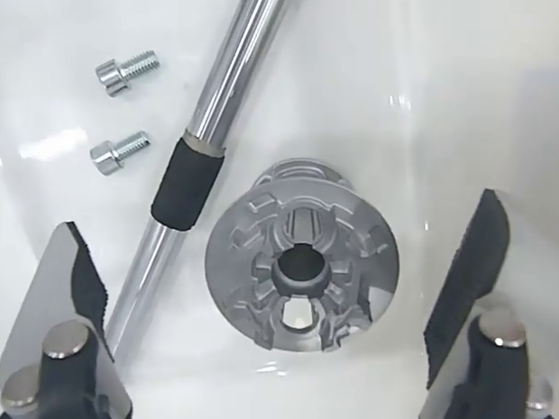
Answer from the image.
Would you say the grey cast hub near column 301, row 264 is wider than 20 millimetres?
yep

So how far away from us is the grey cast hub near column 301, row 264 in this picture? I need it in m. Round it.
approx. 0.12 metres

